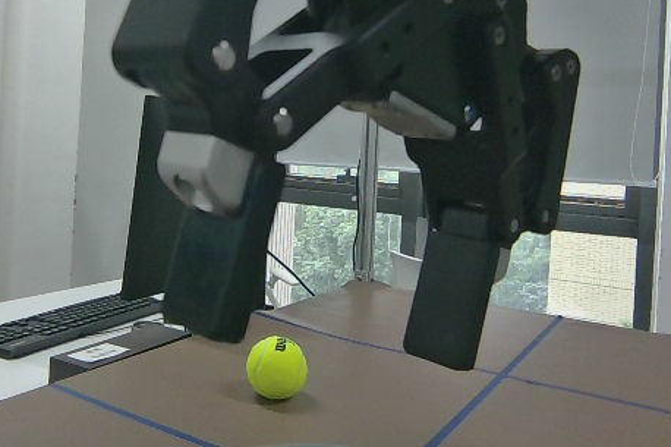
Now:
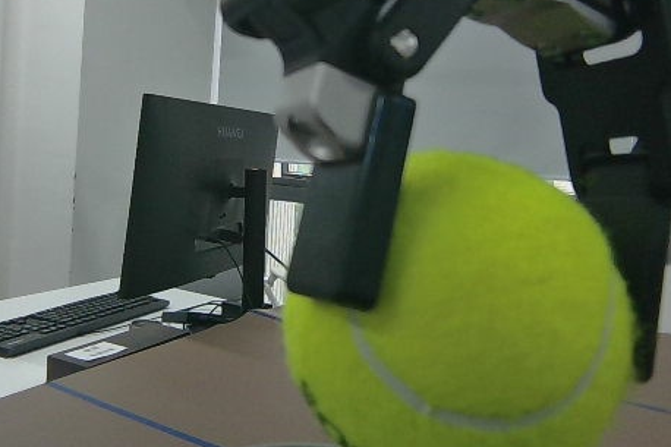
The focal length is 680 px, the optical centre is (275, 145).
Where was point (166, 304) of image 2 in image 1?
hidden
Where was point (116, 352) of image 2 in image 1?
[118, 353]
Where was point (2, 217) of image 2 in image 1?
[3, 219]
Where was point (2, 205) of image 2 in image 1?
[3, 207]
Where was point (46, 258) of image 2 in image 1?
[47, 260]
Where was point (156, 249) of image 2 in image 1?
[157, 251]
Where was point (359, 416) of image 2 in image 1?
moved
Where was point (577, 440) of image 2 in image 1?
moved
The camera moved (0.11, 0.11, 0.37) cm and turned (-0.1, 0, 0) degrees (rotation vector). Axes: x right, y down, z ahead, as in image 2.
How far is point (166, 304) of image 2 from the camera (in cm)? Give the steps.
Same point in image 1: hidden, so can't triangulate
Depth by eye ≈ 152.3 cm
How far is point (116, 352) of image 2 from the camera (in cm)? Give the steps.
Same point in image 1: (118, 353)
Lens distortion: small
Corrected for the turn = (118, 353) rotated by (0.1, 0, 0) degrees = (118, 352)
Parallax in x = 118 - 116 = 2 px, too small to triangulate
Depth by eye ≈ 99.0 cm
